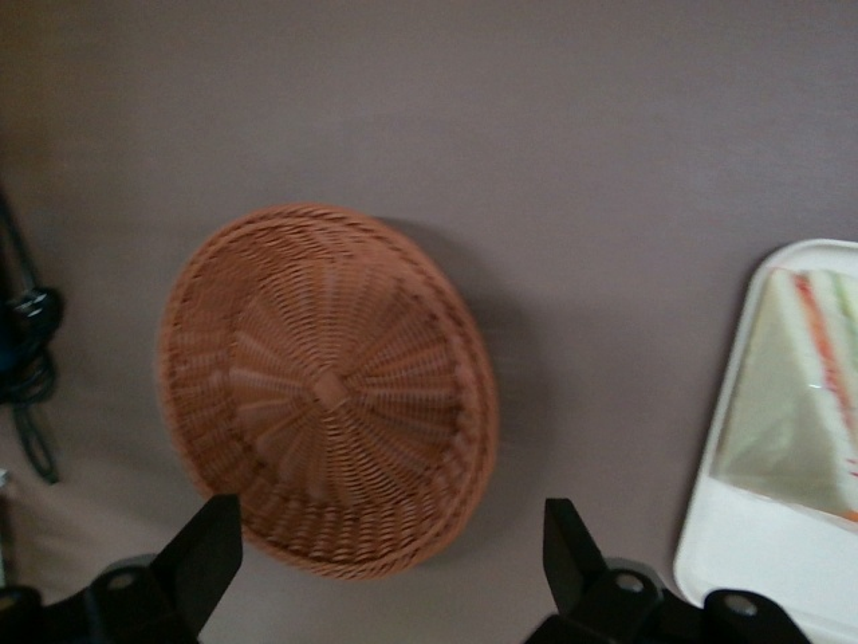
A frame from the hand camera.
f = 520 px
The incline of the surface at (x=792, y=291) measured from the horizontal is 5 degrees.
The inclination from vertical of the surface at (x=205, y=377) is 33 degrees.
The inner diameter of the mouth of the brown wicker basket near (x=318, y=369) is 27.3 centimeters.
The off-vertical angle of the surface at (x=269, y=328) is 89 degrees.
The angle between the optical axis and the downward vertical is 22 degrees.
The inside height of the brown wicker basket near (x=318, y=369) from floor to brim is 4.3 centimeters.
